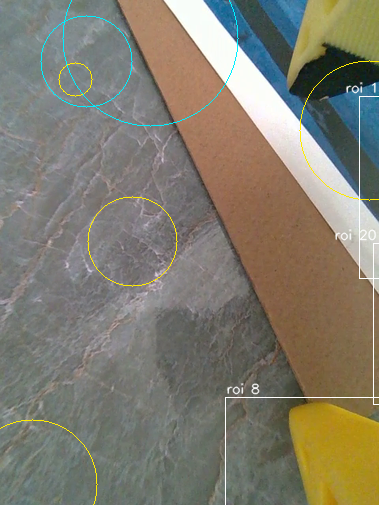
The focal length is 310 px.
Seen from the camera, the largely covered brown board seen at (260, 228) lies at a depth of 11.4 cm.
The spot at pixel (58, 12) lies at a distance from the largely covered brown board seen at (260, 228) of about 14.4 cm.
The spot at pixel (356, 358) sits 10.1 cm from the camera.
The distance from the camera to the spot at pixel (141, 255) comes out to 11.3 cm.
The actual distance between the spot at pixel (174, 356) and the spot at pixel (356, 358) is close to 6.0 cm.
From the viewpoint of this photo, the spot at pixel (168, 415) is 9.8 cm away.
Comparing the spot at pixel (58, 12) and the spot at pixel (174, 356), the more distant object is the spot at pixel (58, 12).
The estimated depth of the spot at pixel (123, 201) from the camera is 12.0 cm.
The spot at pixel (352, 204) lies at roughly 11.5 cm from the camera.
